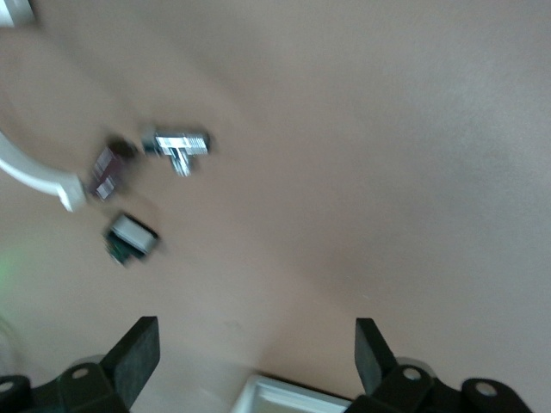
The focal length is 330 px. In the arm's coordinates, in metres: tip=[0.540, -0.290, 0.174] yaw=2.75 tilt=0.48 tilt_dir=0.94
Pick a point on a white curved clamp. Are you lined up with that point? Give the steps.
White curved clamp: pixel (46, 180)
Where the gripper would land: (289, 175)
Offset right in the image ≈ -0.244 m
Offset up in the image ≈ -0.006 m
Image right, in the arm's axes = (cos(yaw), sin(yaw)) = (cos(2.75), sin(2.75)) = (-0.924, 0.382)
Image up, in the arm's axes = (-sin(yaw), cos(yaw)) = (-0.382, -0.924)
Move = offset right × image right + offset up × image up = -0.244 × (-0.924, 0.382) + (-0.006) × (-0.382, -0.924) = (0.228, -0.088) m
Goal = tip + move = (0.540, -0.290) + (0.228, -0.088) = (0.768, -0.378) m
Distance to move = √(0.228² + (-0.088)²) = 0.244 m
Lined up (within 0.02 m)? 0.244 ≥ 0.02, so no
